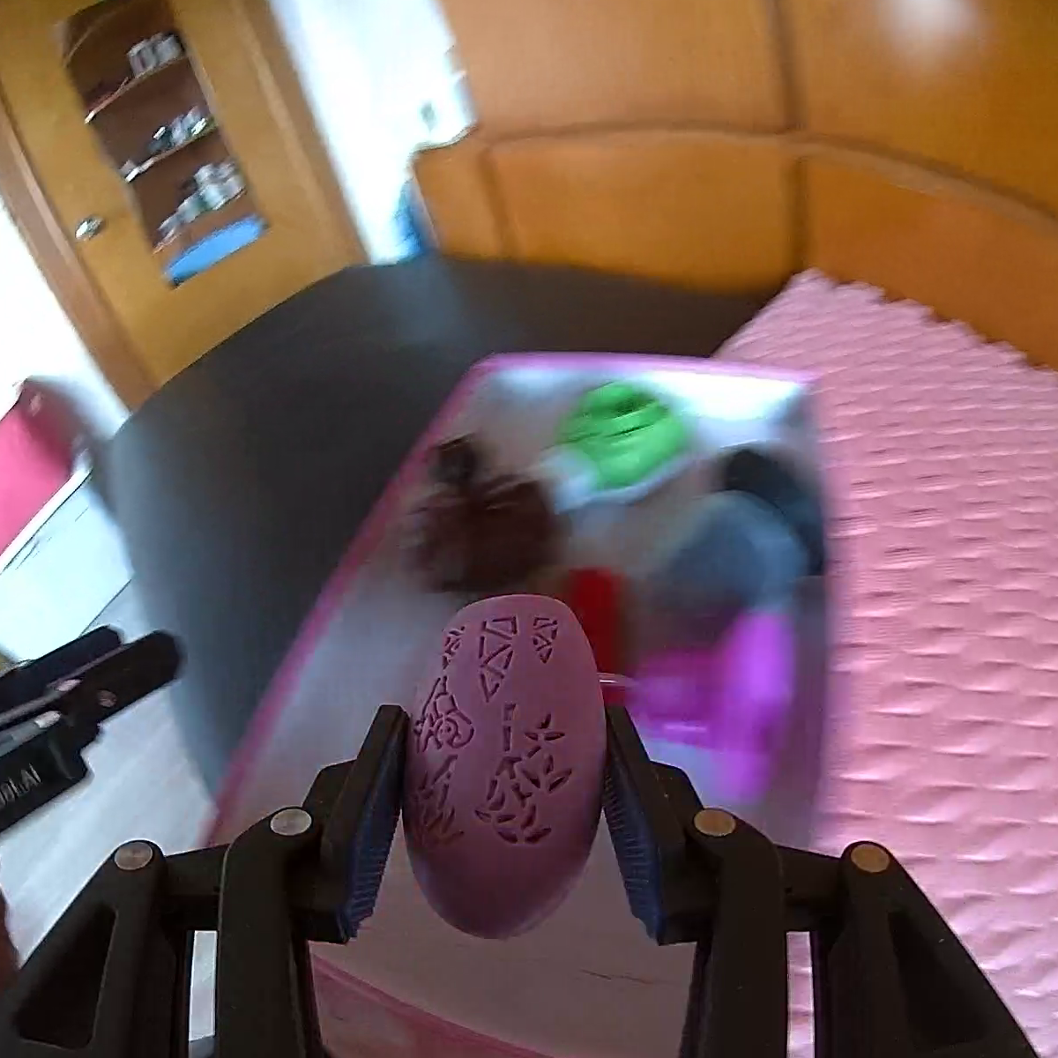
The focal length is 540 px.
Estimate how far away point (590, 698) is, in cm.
10.3
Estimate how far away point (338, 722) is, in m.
0.201
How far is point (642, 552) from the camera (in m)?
0.219
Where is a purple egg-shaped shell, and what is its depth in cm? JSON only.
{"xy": [504, 764], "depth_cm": 9.4}
